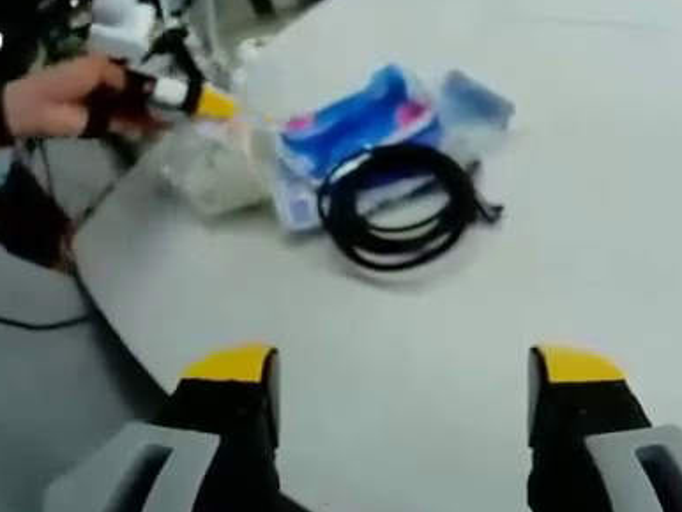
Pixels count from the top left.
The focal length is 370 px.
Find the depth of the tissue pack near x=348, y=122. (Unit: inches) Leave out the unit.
12.3

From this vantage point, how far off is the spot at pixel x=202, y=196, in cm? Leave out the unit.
33.3

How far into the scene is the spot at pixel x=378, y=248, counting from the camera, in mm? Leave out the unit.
246

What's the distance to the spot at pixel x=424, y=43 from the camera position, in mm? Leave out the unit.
423

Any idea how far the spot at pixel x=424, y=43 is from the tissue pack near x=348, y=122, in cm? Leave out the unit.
22.0

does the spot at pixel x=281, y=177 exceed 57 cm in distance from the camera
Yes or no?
no

